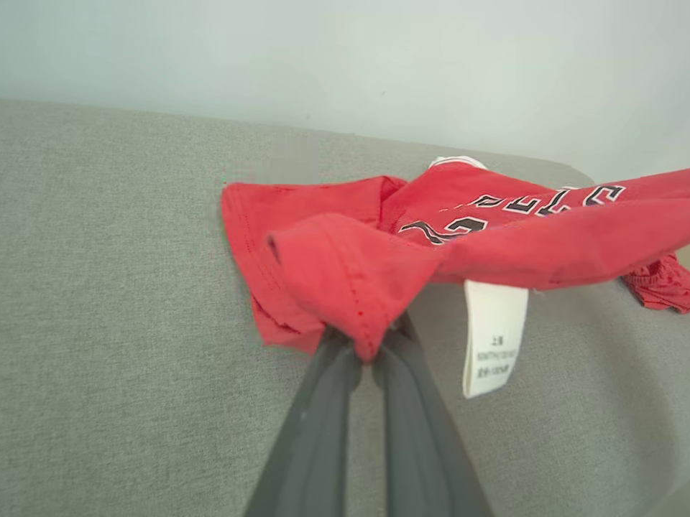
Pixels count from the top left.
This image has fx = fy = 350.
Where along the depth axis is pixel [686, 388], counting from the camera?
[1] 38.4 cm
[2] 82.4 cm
1
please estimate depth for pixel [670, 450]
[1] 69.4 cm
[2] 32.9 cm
2
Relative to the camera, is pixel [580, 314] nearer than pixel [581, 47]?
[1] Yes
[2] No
1
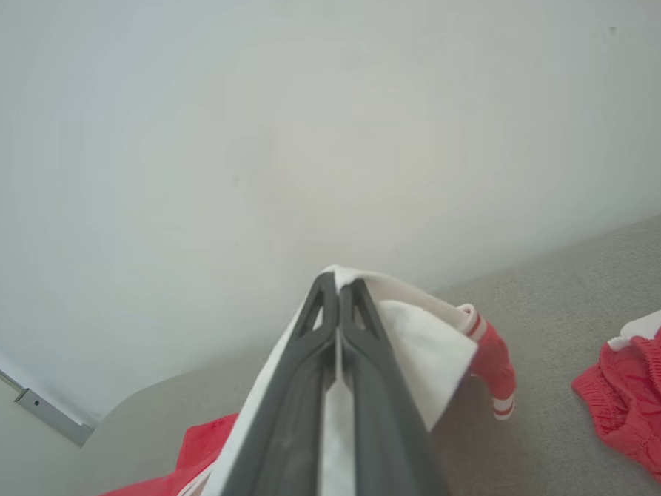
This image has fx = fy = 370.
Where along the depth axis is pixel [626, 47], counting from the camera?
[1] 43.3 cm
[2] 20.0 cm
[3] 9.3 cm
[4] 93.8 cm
1
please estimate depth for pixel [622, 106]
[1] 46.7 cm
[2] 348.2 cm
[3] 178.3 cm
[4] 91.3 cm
1
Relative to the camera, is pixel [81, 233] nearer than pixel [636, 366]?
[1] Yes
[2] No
2
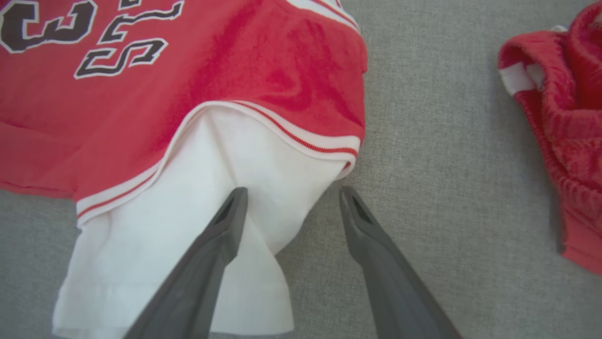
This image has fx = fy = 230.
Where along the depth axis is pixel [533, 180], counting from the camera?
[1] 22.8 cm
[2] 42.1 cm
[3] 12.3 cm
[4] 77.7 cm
3
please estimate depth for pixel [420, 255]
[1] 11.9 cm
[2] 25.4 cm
1
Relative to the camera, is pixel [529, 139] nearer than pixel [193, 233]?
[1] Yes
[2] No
2
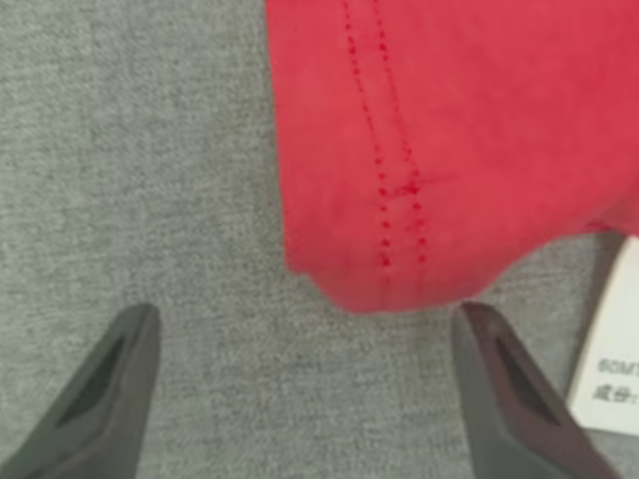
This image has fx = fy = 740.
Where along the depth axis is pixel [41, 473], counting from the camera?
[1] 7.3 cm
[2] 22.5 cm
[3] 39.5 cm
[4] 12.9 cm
1
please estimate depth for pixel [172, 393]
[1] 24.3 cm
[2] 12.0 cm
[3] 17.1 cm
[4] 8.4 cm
2
